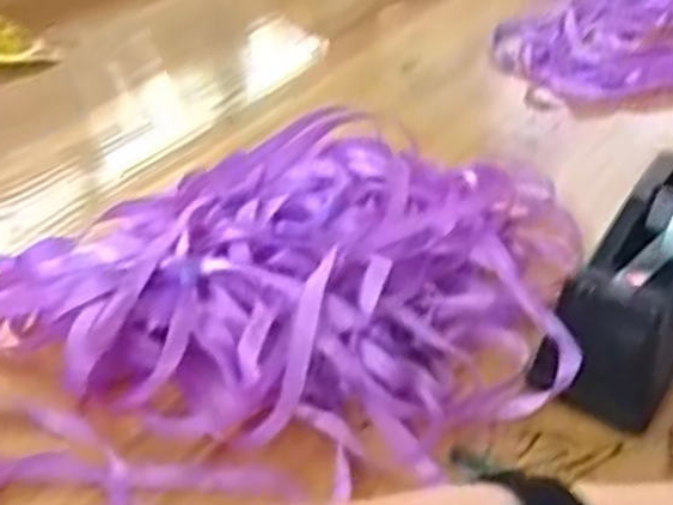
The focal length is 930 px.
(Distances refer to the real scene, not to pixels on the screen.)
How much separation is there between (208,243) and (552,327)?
16.5cm

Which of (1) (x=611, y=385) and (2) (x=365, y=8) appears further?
(2) (x=365, y=8)

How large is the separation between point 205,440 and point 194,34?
526 mm

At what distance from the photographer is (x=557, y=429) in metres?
0.418

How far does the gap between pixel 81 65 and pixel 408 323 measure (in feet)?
1.309

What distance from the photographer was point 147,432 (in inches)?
16.00

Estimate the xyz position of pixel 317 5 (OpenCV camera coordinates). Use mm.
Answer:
(-20, -255, 961)

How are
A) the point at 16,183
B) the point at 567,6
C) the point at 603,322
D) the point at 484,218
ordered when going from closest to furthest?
1. the point at 603,322
2. the point at 484,218
3. the point at 16,183
4. the point at 567,6

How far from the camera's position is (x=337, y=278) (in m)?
0.446

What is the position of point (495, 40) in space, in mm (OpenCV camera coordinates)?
(137, -183, 801)

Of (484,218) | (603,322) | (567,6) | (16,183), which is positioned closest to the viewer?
(603,322)

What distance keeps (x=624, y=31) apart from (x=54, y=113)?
48.1 cm

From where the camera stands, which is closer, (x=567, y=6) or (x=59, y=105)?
(x=59, y=105)

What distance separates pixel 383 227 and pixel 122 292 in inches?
5.37

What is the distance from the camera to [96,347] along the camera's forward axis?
413 mm

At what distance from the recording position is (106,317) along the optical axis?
0.417 meters

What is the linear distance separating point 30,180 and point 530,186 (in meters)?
0.357

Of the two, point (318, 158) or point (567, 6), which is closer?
point (318, 158)

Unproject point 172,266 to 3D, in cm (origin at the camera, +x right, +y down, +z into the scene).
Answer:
(-7.5, 0.6, 43.0)

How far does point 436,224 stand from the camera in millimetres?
488

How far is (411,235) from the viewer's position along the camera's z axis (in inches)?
18.92

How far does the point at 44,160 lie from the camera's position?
2.173 feet

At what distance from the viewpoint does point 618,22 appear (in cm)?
80.9
